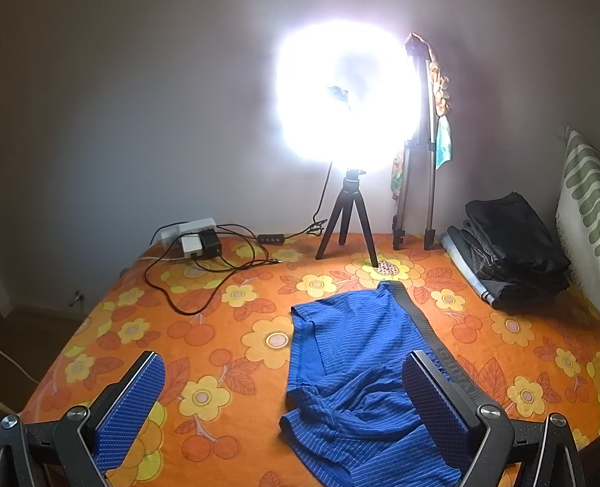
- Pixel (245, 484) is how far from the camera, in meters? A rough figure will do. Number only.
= 0.20
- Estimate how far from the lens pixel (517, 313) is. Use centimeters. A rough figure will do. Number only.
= 42
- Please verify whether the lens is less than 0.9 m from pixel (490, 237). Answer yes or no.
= yes
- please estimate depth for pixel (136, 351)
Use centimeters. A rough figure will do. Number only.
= 37
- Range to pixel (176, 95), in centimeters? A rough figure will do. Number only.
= 58
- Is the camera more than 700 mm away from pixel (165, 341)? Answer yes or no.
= no
